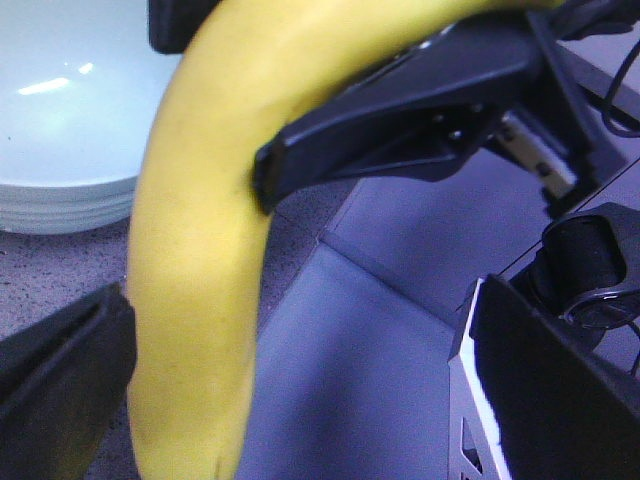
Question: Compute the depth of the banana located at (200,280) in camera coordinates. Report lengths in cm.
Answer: 12.9cm

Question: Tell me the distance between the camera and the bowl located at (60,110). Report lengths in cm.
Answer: 35.7cm

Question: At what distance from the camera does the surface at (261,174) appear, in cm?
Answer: 12.2cm

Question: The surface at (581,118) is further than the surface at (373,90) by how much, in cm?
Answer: 2.2cm

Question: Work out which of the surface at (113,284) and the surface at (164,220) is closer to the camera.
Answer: The surface at (113,284)

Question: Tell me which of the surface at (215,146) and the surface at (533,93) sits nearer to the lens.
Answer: The surface at (215,146)

